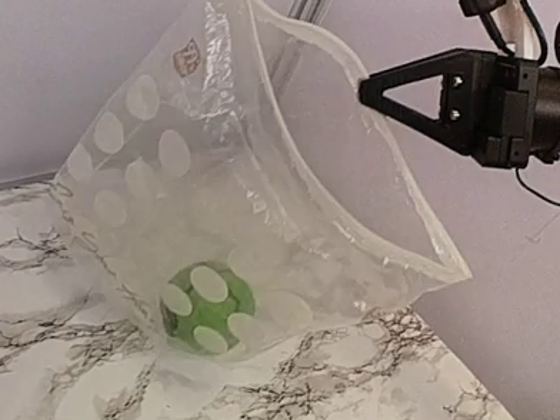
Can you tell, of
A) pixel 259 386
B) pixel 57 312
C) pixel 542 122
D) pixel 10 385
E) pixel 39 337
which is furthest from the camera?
pixel 259 386

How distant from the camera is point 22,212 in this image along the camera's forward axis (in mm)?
483

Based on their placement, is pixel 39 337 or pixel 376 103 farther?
pixel 39 337

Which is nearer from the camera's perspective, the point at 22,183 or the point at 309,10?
the point at 22,183

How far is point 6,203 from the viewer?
482mm

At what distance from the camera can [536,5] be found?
0.49 meters

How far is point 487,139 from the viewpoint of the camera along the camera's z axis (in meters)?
0.27

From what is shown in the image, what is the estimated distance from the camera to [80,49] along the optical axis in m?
0.49

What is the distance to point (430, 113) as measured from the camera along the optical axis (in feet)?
2.04

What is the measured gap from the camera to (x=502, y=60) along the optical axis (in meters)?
0.27

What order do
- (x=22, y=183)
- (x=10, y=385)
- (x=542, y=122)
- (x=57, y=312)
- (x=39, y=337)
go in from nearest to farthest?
(x=542, y=122), (x=10, y=385), (x=39, y=337), (x=57, y=312), (x=22, y=183)

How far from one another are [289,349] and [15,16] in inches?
17.66

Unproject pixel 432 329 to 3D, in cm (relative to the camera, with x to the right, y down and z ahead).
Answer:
(22.8, 17.4, 67.9)

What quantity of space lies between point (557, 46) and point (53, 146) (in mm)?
543

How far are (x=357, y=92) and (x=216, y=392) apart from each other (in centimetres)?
29.6

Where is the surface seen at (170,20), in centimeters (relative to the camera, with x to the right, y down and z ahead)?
(-13.0, -23.3, 54.9)

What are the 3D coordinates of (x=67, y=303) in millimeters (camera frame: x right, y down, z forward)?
(-204, 91, 427)

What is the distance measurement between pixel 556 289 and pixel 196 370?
453 millimetres

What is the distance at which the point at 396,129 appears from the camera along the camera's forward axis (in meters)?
0.66

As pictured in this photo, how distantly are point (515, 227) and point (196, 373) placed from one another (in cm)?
42.8

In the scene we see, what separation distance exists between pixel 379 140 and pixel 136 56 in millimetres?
367

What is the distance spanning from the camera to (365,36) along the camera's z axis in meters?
0.66

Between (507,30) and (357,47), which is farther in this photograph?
(357,47)
